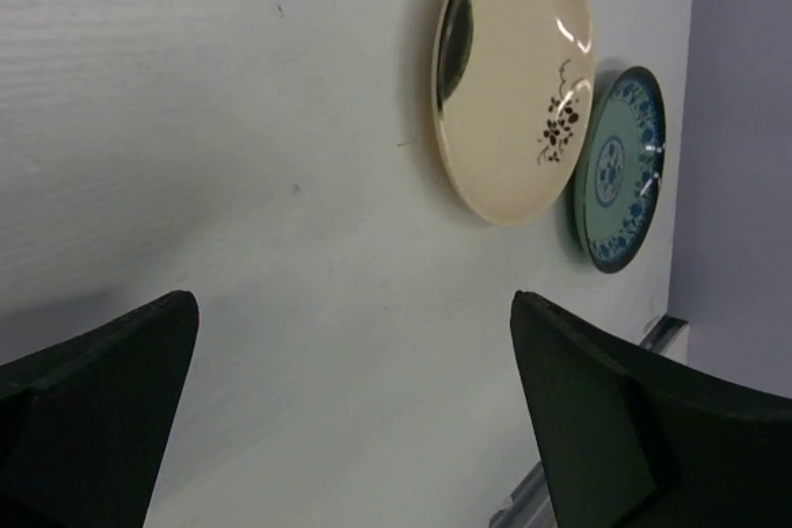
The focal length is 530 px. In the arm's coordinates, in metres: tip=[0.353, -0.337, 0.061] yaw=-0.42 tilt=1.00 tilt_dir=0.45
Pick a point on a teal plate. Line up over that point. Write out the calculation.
Teal plate: pixel (620, 167)
Going straight down, the gripper lands at: (233, 268)
Gap right in the picture: about 0.346 m
Gap up in the picture: about 0.027 m
Picture right, in the arm's axes = (cos(yaw), sin(yaw)) = (cos(-0.42), sin(-0.42)) = (0.913, -0.408)
Picture up, in the arm's axes = (-sin(yaw), cos(yaw)) = (0.408, 0.913)
Move = gap right * picture right + gap up * picture up = 0.346 * (0.913, -0.408) + 0.027 * (0.408, 0.913) = (0.327, -0.117) m
Goal = tip + move = (0.353, -0.337) + (0.327, -0.117) = (0.680, -0.454) m
Distance to move = sqrt(0.327^2 + (-0.117)^2) = 0.347 m
Already lined up (within 0.02 m)? 0.347 >= 0.02, so no
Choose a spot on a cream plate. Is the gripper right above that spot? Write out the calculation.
Cream plate: pixel (514, 56)
Going straight down, the gripper lands at: (233, 268)
Gap right in the picture: about 0.180 m
Gap up in the picture: about 0.093 m
Picture right, in the arm's axes = (cos(yaw), sin(yaw)) = (cos(-0.42), sin(-0.42)) = (0.913, -0.408)
Picture up, in the arm's axes = (-sin(yaw), cos(yaw)) = (0.408, 0.913)
Move = gap right * picture right + gap up * picture up = 0.180 * (0.913, -0.408) + 0.093 * (0.408, 0.913) = (0.202, 0.011) m
Goal = tip + move = (0.353, -0.337) + (0.202, 0.011) = (0.555, -0.326) m
Distance to move = sqrt(0.202^2 + 0.011^2) = 0.202 m
Lined up (within 0.02 m)? 0.202 >= 0.02, so no
